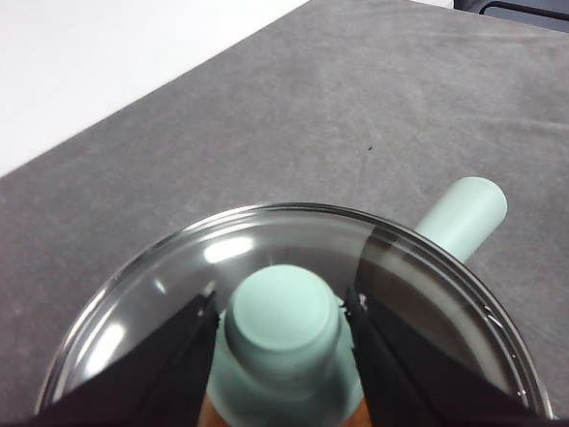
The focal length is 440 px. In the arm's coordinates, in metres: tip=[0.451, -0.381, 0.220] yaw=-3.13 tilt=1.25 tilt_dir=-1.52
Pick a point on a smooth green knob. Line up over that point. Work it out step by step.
Smooth green knob: pixel (285, 312)
Spot straight below the gripper: (287, 300)
Offset right in the image ≈ 0.000 m
Offset up in the image ≈ -0.007 m
Image right, in the arm's axes = (cos(yaw), sin(yaw)) = (cos(-3.13), sin(-3.13)) = (-1.000, -0.012)
Image up, in the arm's axes = (-sin(yaw), cos(yaw)) = (0.012, -1.000)
Move = offset right × image right + offset up × image up = 0.000 × (-1.000, -0.012) + (-0.007) × (0.012, -1.000) = (0.000, 0.007) m
New position = tip + move = (0.451, -0.381) + (0.000, 0.007) = (0.451, -0.374) m
Distance to move = √(0.000² + 0.007²) = 0.007 m
Lined up to begin with (within 0.02 m)? 0.007 < 0.02, so yes
